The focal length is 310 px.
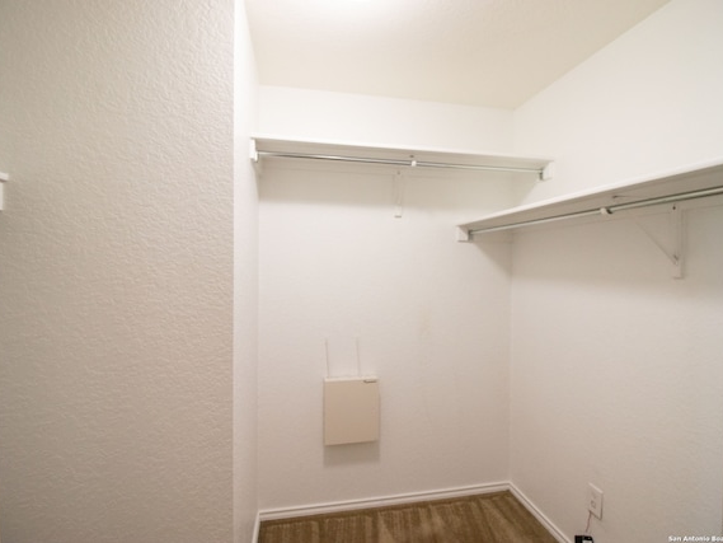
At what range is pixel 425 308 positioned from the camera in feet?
6.36

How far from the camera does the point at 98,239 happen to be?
1031 millimetres

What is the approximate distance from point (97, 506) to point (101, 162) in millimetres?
1111

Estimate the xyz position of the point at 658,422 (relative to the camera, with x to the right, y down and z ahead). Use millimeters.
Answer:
(1141, 579, 1160)

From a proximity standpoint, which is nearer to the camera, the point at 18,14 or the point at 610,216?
the point at 18,14

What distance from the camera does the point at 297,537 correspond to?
1.67 metres

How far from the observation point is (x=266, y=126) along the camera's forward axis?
70.5 inches

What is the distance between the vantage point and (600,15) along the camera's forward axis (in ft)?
4.02

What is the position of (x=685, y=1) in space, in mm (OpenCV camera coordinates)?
(1155, -960, 1074)

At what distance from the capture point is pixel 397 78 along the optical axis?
1.71 m

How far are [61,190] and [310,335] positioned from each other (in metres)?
1.22

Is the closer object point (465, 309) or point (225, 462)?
point (225, 462)

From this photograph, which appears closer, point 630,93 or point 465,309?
point 630,93

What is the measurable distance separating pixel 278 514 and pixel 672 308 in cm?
215

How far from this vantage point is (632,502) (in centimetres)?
126

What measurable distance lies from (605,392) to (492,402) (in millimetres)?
735

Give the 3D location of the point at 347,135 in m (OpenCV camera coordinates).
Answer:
(-0.08, -0.81, 1.85)

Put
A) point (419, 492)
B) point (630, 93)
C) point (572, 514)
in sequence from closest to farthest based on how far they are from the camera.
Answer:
point (630, 93) → point (572, 514) → point (419, 492)

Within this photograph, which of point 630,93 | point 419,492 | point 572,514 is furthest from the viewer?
point 419,492

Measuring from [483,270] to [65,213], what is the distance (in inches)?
78.3

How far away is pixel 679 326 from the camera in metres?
1.09

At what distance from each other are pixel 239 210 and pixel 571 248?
1.60 meters

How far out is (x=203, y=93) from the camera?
106 centimetres
